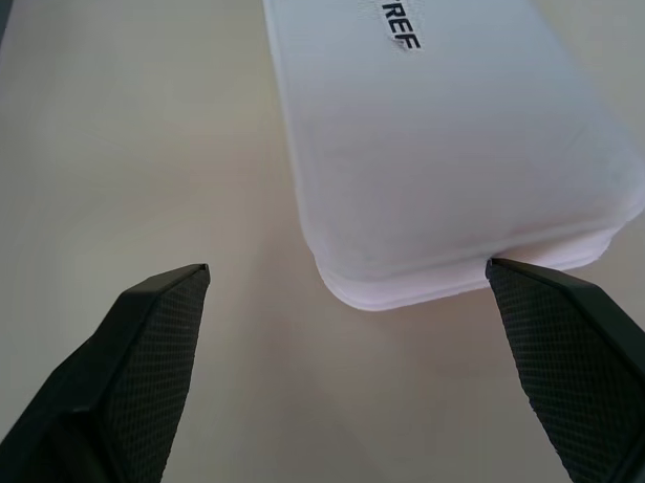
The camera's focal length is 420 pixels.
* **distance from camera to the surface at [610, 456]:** 0.062 m
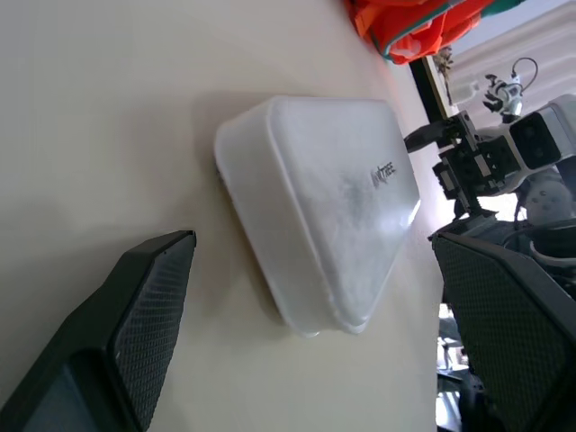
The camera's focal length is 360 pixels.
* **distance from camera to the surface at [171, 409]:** 0.082 m
